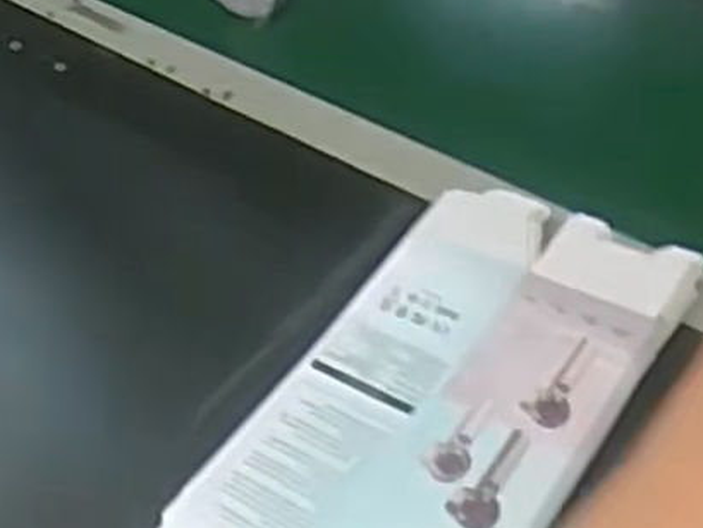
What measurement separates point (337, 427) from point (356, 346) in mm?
40

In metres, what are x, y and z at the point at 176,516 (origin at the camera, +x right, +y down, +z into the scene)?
(-0.065, 0.094, 0.439)

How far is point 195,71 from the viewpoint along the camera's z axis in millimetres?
646

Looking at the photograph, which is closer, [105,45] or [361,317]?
[361,317]

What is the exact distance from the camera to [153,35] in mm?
684

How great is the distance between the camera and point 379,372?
0.462 meters

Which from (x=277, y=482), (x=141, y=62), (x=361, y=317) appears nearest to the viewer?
(x=277, y=482)

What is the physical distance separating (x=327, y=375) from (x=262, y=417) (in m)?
0.030

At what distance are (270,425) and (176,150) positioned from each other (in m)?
0.236

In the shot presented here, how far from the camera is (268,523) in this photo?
427 millimetres

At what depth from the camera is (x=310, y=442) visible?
17.49 inches

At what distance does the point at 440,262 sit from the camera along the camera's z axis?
49.2 centimetres

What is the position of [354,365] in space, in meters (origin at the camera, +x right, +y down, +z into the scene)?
(0.001, 0.040, 0.467)

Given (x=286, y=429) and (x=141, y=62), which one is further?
(x=141, y=62)

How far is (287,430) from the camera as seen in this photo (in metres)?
0.450

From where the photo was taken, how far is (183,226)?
2.155 ft

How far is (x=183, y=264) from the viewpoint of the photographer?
660 mm

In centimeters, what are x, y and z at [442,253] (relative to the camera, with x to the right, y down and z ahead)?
(3.9, -0.4, 49.3)

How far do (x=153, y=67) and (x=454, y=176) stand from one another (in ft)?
0.647

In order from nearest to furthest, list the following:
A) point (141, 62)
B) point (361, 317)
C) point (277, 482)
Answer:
point (277, 482) < point (361, 317) < point (141, 62)

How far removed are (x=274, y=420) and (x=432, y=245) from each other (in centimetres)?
10.3

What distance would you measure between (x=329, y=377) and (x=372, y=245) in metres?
0.086
